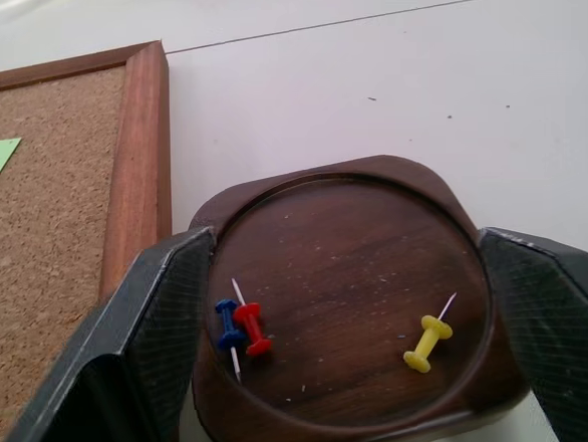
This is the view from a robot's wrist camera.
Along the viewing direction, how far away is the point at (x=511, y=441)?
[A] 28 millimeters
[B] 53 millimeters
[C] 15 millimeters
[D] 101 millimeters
D

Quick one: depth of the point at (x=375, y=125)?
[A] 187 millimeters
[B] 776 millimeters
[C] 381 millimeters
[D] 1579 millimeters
A

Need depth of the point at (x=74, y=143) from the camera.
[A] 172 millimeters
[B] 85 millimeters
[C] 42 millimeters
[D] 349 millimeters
A

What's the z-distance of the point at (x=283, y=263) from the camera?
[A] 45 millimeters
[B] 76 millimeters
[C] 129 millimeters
C

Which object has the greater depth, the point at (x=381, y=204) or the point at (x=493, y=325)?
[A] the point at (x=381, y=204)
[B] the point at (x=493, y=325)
A

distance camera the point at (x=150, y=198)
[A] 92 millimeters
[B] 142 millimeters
B

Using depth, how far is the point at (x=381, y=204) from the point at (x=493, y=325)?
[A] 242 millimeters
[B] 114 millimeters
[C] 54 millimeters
C

